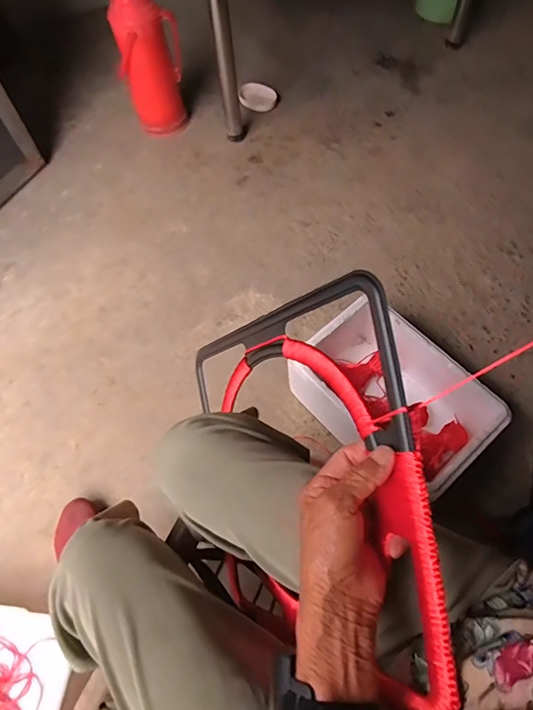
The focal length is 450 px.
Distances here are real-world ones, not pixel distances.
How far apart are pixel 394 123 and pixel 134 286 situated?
0.937 metres

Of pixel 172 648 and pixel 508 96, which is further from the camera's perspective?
pixel 508 96

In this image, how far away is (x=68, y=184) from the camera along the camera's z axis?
1317mm

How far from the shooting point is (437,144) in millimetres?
1278

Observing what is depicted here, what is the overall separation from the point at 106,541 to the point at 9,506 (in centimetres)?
58.1

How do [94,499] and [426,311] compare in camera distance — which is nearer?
[94,499]

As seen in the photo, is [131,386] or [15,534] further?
[131,386]

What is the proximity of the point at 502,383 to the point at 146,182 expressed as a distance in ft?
3.359

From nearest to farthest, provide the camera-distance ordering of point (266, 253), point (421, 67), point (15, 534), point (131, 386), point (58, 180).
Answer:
point (15, 534) < point (131, 386) < point (266, 253) < point (58, 180) < point (421, 67)

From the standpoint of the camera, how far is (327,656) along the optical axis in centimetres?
27.6

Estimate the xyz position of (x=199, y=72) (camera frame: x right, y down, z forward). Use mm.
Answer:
(-224, -945, 1523)

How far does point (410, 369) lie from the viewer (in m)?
0.874

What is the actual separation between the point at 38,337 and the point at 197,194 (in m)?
0.521

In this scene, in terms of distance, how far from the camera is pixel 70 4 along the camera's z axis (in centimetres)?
164.4

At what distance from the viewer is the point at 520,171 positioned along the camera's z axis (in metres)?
1.218

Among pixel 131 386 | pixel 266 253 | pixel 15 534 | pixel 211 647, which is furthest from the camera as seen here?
pixel 266 253

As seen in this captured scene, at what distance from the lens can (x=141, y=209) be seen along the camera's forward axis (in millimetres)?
1188

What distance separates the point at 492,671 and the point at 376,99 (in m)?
1.547

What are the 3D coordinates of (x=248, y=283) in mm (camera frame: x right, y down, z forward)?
(-41, -170, 1073)

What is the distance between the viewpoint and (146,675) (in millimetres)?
341

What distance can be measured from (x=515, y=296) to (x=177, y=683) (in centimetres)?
101.0

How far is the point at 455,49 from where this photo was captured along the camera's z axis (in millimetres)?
1520

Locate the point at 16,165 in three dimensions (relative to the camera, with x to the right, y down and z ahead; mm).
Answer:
(-649, -495, 1202)
